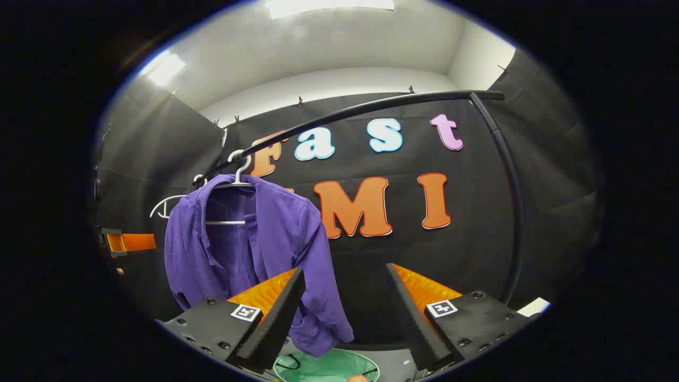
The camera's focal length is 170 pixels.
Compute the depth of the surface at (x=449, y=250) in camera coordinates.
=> 71.6 cm.
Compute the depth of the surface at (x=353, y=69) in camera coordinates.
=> 174.8 cm.
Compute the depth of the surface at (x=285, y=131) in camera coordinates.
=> 31.0 cm.
